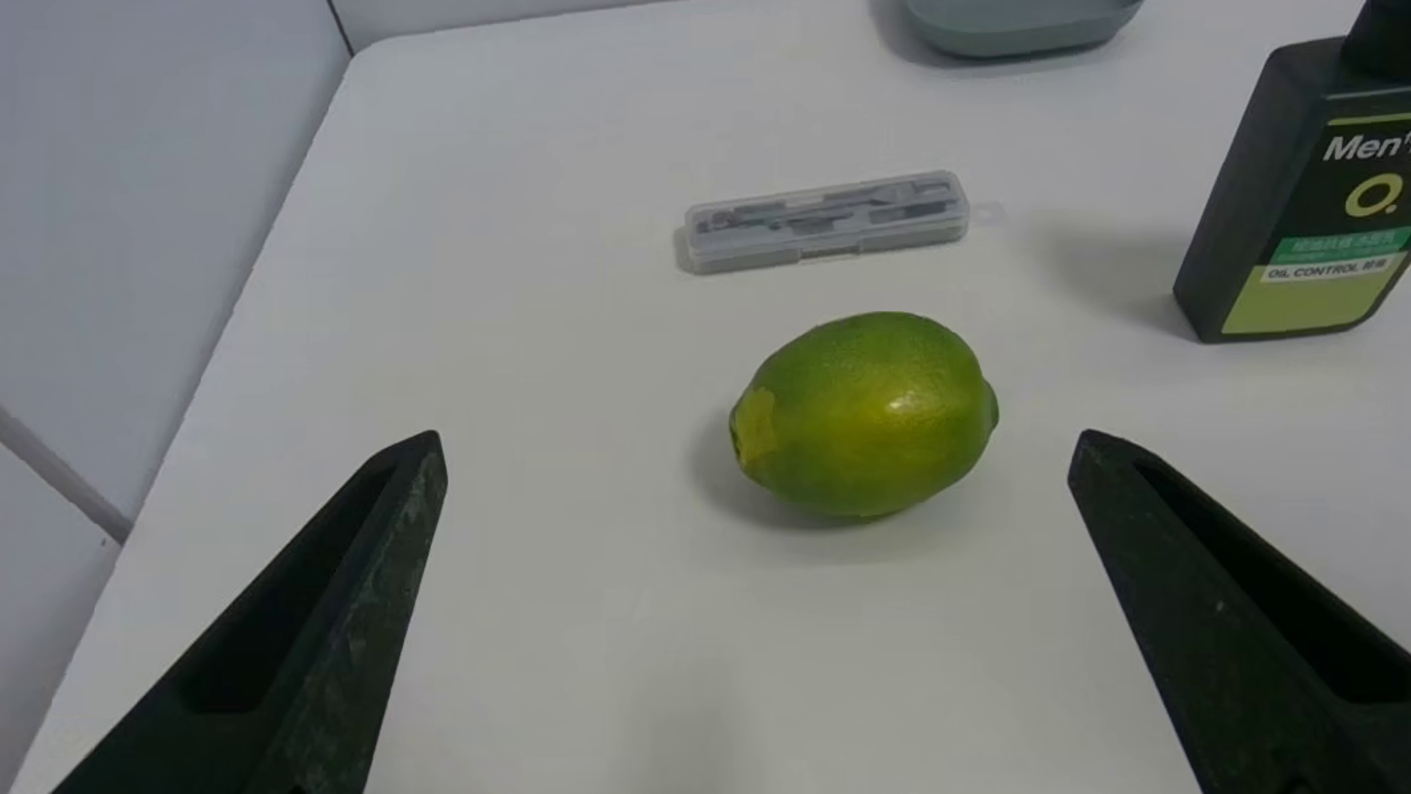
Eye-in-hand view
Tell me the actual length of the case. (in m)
0.131m
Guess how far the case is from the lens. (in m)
0.385m
